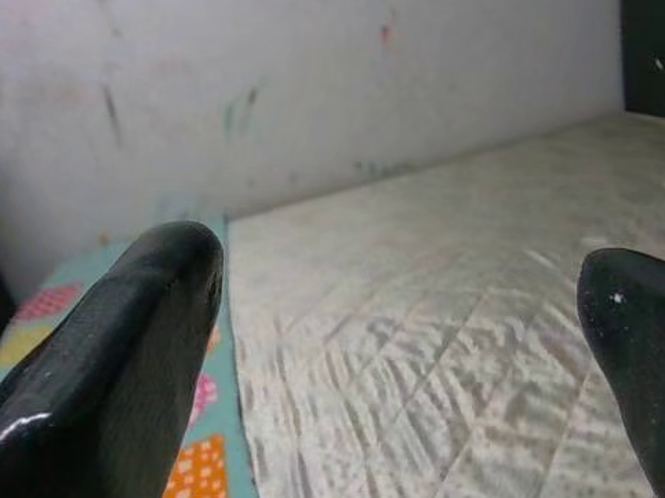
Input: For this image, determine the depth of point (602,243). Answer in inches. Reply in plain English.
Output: In camera coordinates, point (602,243) has a depth of 36.9 in.
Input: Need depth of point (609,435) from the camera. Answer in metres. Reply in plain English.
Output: Looking through the camera, point (609,435) is about 0.574 m away.
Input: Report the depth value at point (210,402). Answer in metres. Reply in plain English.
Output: The distance from the camera to point (210,402) is 0.786 m.
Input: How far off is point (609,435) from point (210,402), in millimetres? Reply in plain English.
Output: Point (210,402) and point (609,435) sit about 500 mm from each other.
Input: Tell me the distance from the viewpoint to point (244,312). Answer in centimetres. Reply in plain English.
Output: Seen from the camera, point (244,312) lies at a depth of 100.1 cm.
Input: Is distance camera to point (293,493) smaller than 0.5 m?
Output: No.
